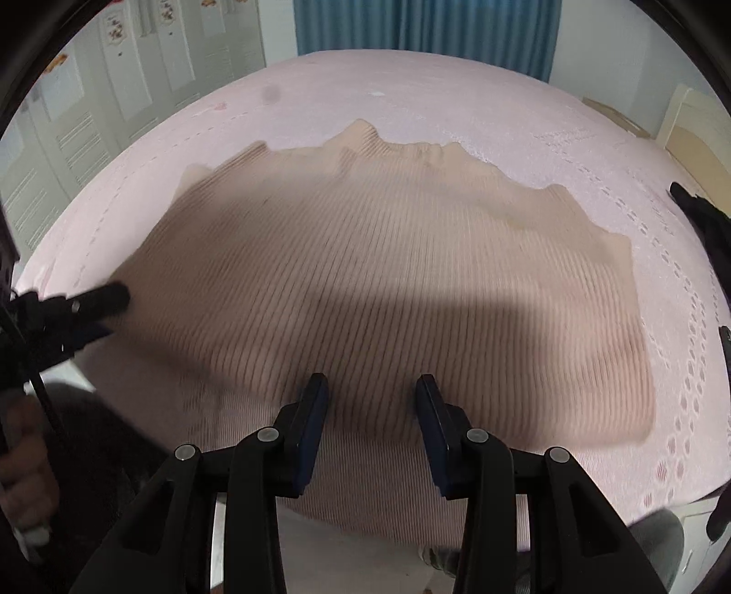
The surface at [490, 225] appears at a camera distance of 16.6 cm.
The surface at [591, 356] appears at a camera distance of 11.1 cm.
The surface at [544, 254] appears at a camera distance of 15.0 cm.
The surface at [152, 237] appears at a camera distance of 15.2 cm.
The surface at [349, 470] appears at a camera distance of 10.5 cm.
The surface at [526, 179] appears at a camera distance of 24.7 cm.
